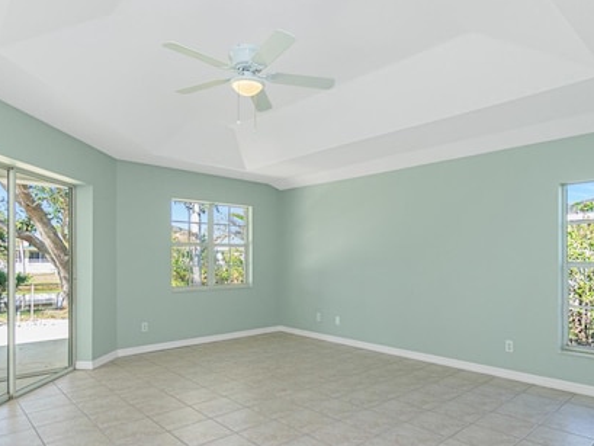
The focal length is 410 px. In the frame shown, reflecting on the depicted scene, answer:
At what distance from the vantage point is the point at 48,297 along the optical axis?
4431mm

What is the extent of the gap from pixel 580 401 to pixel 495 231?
1.88m

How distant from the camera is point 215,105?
471 cm

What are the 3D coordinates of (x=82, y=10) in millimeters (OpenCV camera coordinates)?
(-1415, -1382, 2791)

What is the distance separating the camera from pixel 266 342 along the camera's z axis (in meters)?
6.28

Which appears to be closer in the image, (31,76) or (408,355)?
(31,76)

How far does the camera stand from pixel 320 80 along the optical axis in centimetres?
296

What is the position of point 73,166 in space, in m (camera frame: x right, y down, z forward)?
(-2.46, -0.61, 4.53)

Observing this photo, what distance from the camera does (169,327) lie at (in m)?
5.77

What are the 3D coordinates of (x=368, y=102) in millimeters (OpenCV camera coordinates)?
(736, -1232, 4333)

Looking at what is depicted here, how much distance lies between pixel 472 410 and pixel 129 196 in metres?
4.79

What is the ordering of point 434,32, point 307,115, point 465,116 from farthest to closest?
point 307,115 > point 465,116 > point 434,32

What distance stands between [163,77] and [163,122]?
83 cm

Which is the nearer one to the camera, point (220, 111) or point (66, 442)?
point (66, 442)

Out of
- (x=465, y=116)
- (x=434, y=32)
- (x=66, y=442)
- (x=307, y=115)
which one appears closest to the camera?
(x=66, y=442)

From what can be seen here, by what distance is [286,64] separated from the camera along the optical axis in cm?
378

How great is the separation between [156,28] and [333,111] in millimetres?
2079

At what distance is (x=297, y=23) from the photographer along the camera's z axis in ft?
10.4

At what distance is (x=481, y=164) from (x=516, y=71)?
5.23 feet

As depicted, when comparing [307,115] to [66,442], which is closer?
[66,442]

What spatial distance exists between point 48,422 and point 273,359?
2.68 metres

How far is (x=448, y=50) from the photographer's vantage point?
3.53 m

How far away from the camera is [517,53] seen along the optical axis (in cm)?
331
